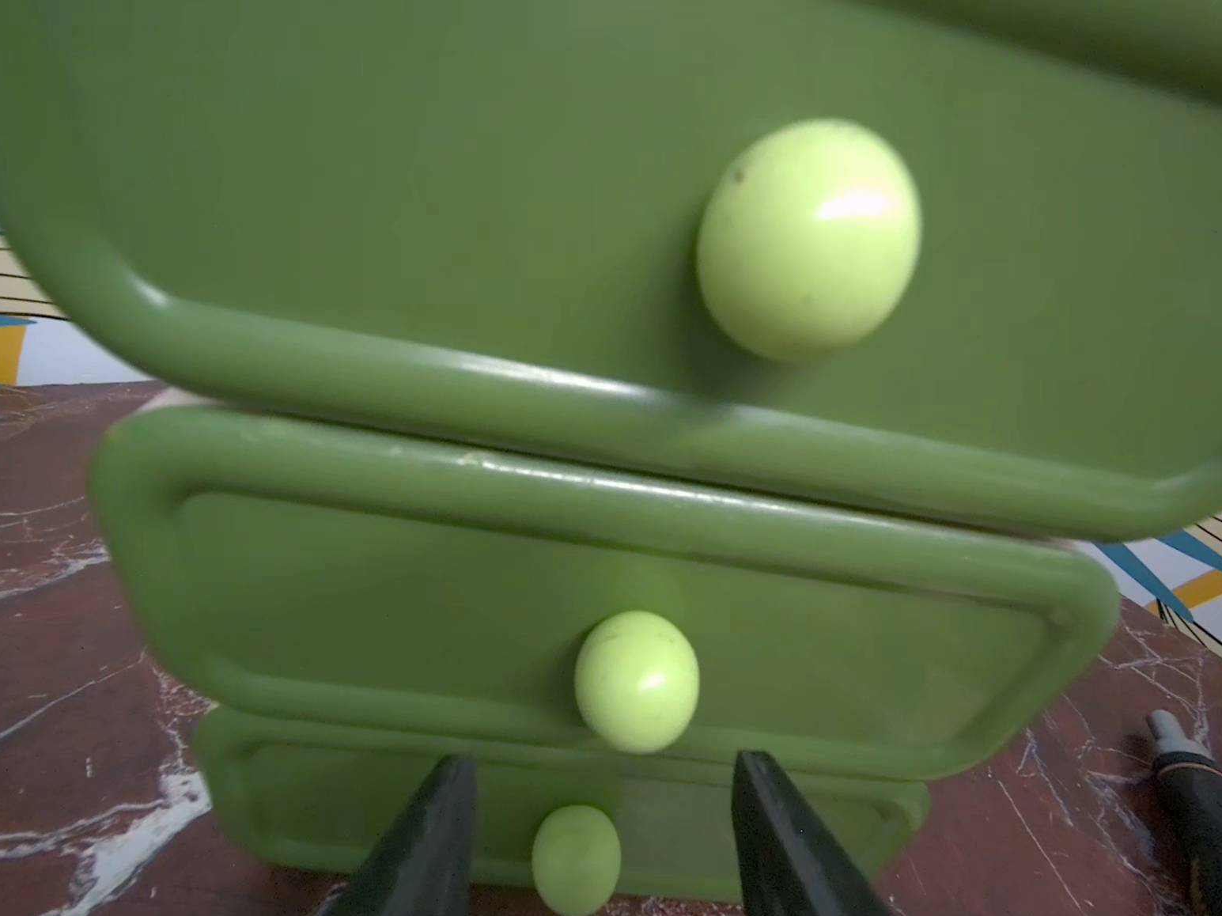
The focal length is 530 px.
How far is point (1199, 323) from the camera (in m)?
0.07
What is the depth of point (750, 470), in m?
0.08
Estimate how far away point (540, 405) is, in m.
0.08
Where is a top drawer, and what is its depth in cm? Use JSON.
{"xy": [363, 212], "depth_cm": 6.4}
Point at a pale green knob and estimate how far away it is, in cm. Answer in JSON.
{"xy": [811, 215], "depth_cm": 5.4}
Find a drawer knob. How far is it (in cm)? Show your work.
Position in the image: (637, 664)
Endpoints: (574, 682), (698, 682)
Size in the image = 698 - 574 = 124 px
Real size ≈ 2.2 cm
Depth = focal length · real size / size in the image = 530 · 2.2 / 124 = 9.4 cm
